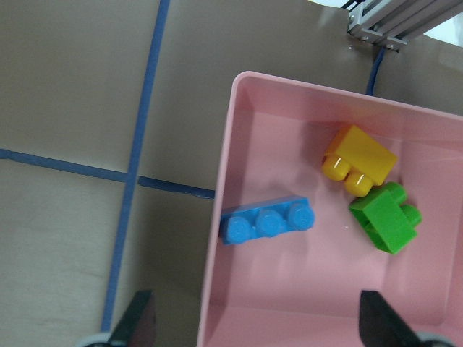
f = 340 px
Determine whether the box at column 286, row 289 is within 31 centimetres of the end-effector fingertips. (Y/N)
Y.
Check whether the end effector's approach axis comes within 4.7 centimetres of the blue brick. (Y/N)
Y.
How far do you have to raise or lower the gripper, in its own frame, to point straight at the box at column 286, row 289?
9.8 centimetres down.
